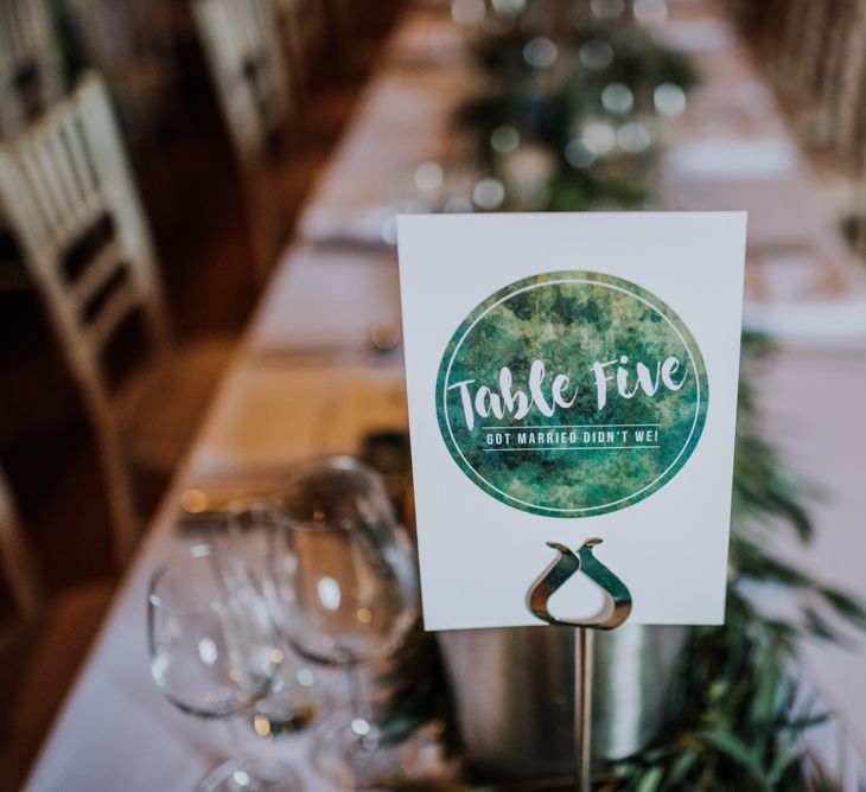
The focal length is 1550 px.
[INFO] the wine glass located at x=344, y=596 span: 210 mm
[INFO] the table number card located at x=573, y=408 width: 161 mm
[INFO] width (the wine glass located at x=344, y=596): 84 mm
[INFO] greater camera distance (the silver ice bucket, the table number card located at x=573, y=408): the silver ice bucket
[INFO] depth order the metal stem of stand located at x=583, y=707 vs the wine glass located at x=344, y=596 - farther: the wine glass
